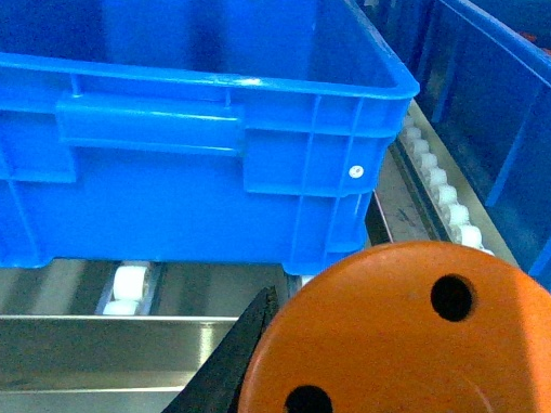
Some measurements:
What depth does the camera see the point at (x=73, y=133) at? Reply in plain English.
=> Along the camera's viewing axis, the point at (x=73, y=133) is 248 millimetres out.
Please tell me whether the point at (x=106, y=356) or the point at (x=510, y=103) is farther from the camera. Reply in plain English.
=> Checking the point at (x=106, y=356) against the point at (x=510, y=103), the farther from the camera turns out to be the point at (x=510, y=103).
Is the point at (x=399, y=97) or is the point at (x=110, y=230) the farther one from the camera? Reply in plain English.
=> Comparing the point at (x=399, y=97) with the point at (x=110, y=230), the object at greater depth is the point at (x=110, y=230).
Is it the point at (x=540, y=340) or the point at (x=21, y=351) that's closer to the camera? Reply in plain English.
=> Of the point at (x=540, y=340) and the point at (x=21, y=351), the shallower in depth is the point at (x=540, y=340).
